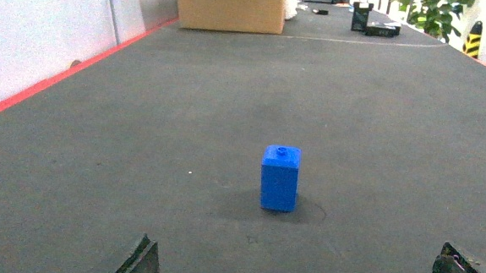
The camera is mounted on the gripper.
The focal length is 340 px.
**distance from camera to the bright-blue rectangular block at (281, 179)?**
roughly 41 centimeters

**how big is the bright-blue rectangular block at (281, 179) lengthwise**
roughly 8 centimeters

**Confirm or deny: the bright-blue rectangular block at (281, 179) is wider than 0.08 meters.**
no

